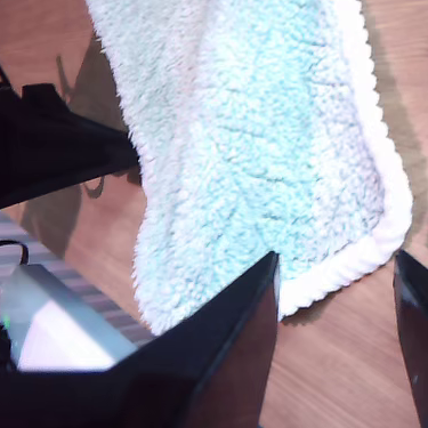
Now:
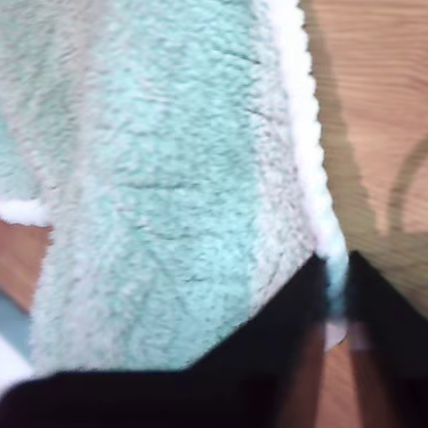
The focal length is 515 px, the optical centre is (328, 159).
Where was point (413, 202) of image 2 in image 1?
[427, 142]
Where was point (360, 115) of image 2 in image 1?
[390, 82]
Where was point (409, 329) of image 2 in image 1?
on the gripper
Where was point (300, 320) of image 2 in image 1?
on the gripper
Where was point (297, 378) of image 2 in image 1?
on the gripper
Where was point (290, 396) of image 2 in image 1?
on the gripper
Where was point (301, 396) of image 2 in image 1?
on the gripper
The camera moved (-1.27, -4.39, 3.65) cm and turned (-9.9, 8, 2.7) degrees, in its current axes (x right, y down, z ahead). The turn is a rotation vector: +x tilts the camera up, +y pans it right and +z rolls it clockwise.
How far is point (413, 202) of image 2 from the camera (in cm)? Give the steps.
Same point in image 1: (427, 142)
Lens distortion: small
Corrected for the turn = (427, 142) rotated by (9.9, -8, -2.7) degrees = (352, 49)
Shift in y = 49 - 202 = -153 px
Pixels from centre = 49 - 159 = -110 px
Depth = (focal length × move down - pixels from centre × move ahead) / shift = (515 × (-4.39) - (-110) × 3.65) / (-153) = (-2260.85 - (-401.5)) / (-153) = -1859.35 / (-153) = 12.2 cm
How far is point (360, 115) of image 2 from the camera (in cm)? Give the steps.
Same point in image 1: (390, 82)
Lens distortion: small
Corrected for the turn = (390, 82) rotated by (9.9, -8, -2.7) degrees = (313, -13)
Shift in y = -13 - 115 = -128 px
Pixels from centre = -13 - 159 = -172 px
Depth = (focal length × move down - pixels from centre × move ahead) / shift = (515 × (-4.39) - (-172) × 3.65) / (-128) = (-2260.85 - (-627.8)) / (-128) = -1633.05 / (-128) = 12.8 cm
